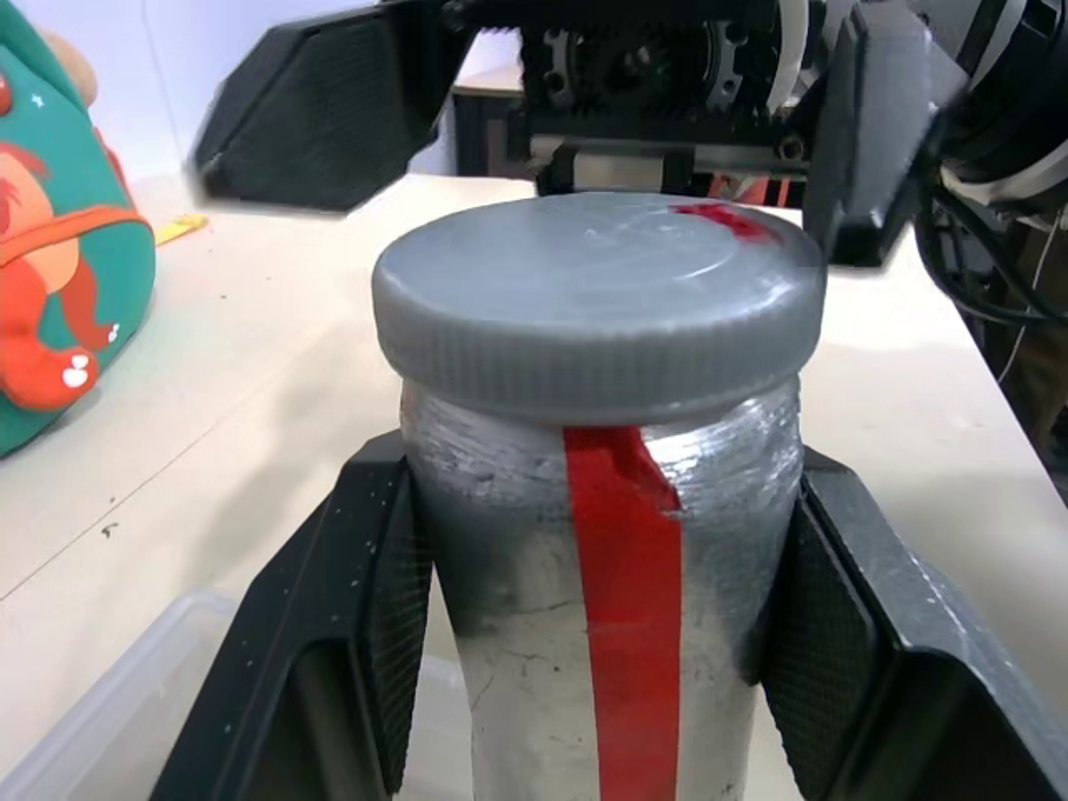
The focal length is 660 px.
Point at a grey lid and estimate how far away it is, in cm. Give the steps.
Position in the image: (591, 307)
Edge pixels: (374, 309), (821, 309)
Size in pixels = 821 - 374 = 447 px
Actual size ≈ 4.5 cm
Depth = focal length * actual size / size in pixels = 660 * 4.5 / 447 = 6.6 cm
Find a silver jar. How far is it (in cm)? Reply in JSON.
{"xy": [598, 351], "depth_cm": 5.7}
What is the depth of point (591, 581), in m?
0.066
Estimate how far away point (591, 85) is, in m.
0.132
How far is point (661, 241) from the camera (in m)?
0.075
